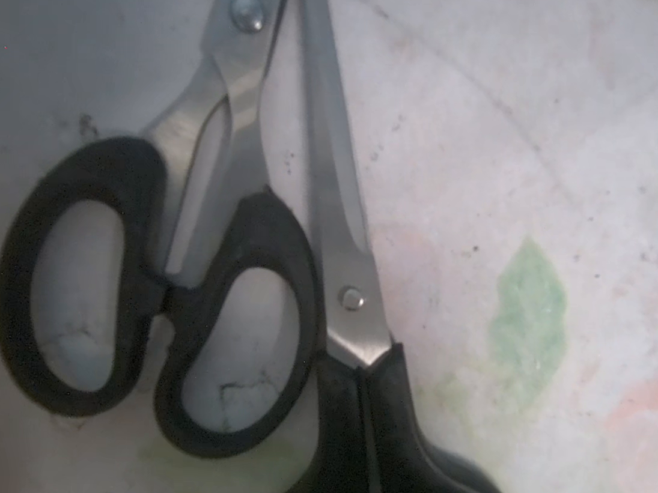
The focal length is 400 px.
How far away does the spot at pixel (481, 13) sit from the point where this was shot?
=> 8.1 cm
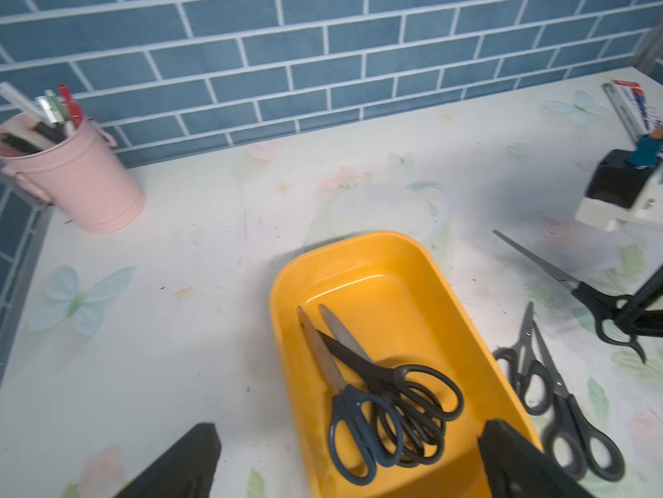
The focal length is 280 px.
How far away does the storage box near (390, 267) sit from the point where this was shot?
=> 32.3 cm
